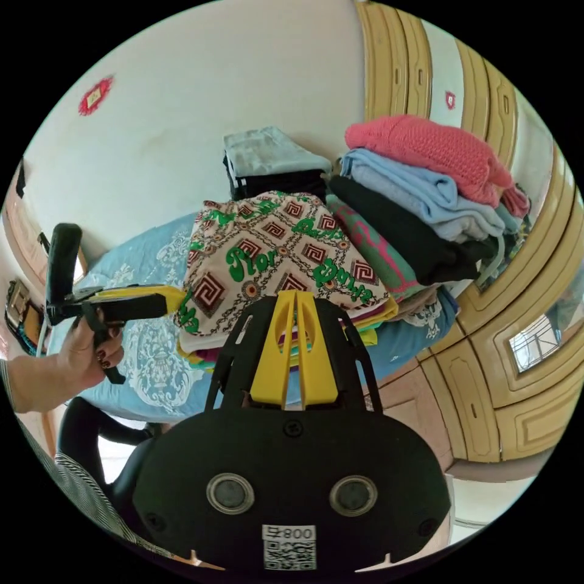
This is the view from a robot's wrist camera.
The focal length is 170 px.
Q1. In this picture, how far from the camera is the point at (389, 178)? [cm] Just the number.
A1. 25.4

Q2. Could you figure out which of the point at (350, 159) and the point at (393, 183) is farther away?
A2. point at (350, 159)

Q3. The point at (357, 157) vs the point at (384, 170), which is nearer the lens?
A3. point at (384, 170)

Q4. If I'm looking through this camera, how far away is the point at (409, 194)? [cm] Just the number.
A4. 22.8

Q5. If I'm looking through this camera, how far away is the point at (409, 188)? [cm] Just the number.
A5. 21.8

Q6. Can you measure the point at (393, 183) to the point at (357, 157)? [cm] Just the number.
A6. 12.4

